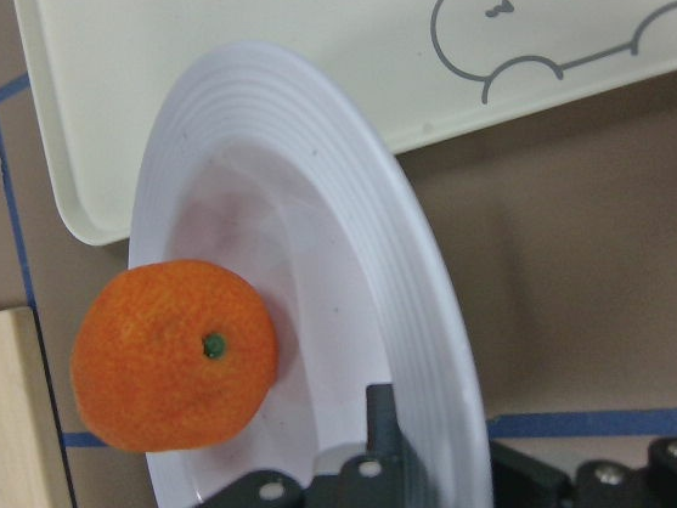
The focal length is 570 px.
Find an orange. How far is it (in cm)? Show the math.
Pixel: (175, 356)
Edges: (71, 363), (276, 347)
Size in pixels = √((276 − 71)² + (363 − 347)²) = 206 px
True size ≈ 7.1 cm
Distance = focal length × true size / size in pixels = 570 × 7.1 / 206 = 19.6 cm
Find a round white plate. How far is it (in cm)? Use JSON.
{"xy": [269, 182], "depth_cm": 18.4}
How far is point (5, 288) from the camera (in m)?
0.40
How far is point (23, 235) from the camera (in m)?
0.39
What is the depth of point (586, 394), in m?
0.22
